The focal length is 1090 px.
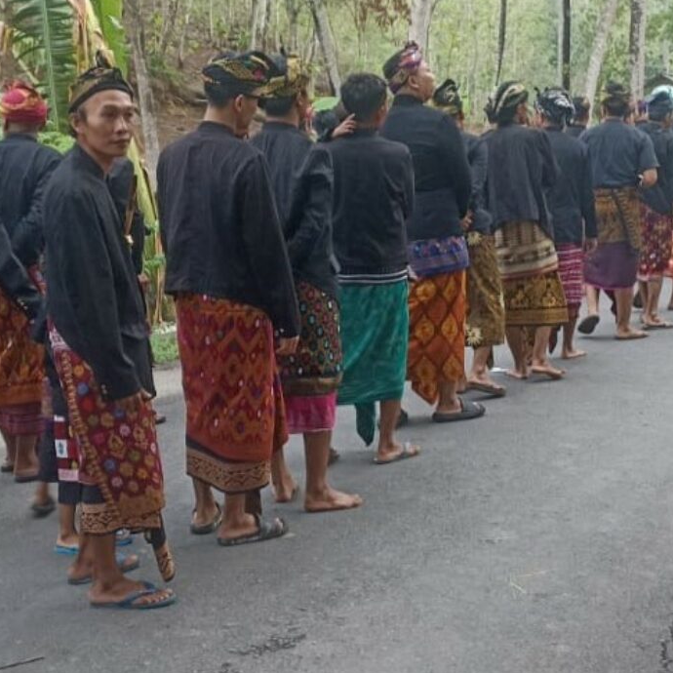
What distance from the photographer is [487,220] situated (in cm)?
723

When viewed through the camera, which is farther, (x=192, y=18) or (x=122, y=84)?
(x=192, y=18)

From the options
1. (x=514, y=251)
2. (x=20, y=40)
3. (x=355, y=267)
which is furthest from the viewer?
(x=20, y=40)

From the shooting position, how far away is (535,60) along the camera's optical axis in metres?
60.3

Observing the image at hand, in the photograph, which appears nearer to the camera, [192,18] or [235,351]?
[235,351]

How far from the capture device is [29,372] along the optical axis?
571 centimetres

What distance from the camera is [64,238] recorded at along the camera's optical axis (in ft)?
12.0

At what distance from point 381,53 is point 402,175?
41734mm

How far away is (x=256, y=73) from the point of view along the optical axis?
14.7 ft

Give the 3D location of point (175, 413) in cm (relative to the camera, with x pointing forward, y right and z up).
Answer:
(709, -104, -49)

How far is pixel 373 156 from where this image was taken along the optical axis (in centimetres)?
556

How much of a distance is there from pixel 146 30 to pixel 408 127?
2218 centimetres

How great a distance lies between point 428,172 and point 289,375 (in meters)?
1.74

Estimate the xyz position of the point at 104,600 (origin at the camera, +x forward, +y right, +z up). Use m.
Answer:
(4.13, -0.86, -0.98)

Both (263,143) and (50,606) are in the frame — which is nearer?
(50,606)

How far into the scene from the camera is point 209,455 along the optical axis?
4597mm

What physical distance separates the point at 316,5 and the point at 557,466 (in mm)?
10437

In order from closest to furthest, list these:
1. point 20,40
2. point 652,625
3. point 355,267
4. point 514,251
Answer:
point 652,625 < point 355,267 < point 514,251 < point 20,40

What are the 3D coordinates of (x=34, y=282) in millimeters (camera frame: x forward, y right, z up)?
(5731, -1592, 285)

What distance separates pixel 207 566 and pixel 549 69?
183ft

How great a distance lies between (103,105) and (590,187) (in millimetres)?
5273

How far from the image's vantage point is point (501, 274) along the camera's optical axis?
7.69 m

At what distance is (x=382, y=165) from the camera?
219 inches
